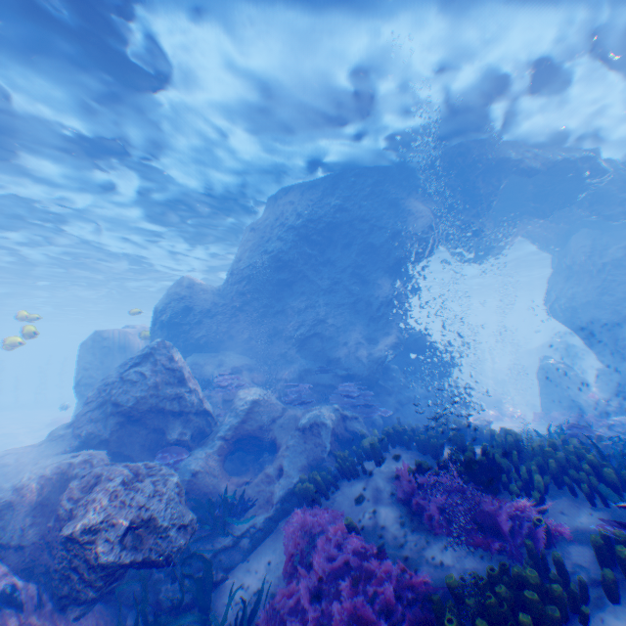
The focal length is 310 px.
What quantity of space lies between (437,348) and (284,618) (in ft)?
40.9

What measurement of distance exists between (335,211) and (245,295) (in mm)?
5637

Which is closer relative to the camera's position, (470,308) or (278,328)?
(278,328)

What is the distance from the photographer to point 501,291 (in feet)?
162

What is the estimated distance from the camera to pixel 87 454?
6312mm

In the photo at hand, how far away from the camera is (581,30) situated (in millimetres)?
8609

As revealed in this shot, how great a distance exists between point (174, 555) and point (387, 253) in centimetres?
1278

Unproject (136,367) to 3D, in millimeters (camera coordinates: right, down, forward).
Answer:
(-5218, 1604, 9250)

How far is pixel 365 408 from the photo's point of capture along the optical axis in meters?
11.7

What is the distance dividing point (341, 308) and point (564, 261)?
47.6 ft

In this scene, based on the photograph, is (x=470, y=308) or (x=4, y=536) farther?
(x=470, y=308)

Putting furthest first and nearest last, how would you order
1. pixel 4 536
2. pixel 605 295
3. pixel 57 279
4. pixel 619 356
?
pixel 57 279 → pixel 619 356 → pixel 605 295 → pixel 4 536

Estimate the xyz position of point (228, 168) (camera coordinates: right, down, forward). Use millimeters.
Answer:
(-3727, -6356, 13789)

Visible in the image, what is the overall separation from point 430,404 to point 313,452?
7206 mm

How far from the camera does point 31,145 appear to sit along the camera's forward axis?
1166 centimetres

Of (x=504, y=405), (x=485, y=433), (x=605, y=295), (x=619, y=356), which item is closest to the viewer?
(x=485, y=433)

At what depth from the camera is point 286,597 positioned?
4969mm

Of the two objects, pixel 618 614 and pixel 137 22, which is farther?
pixel 137 22

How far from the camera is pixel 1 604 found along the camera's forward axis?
13.5ft

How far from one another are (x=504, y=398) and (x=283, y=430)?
88.5 ft

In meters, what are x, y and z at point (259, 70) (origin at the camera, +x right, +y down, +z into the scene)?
(-1.57, -7.14, 9.23)

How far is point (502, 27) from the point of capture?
331 inches

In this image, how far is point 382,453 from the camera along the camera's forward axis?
27.7ft
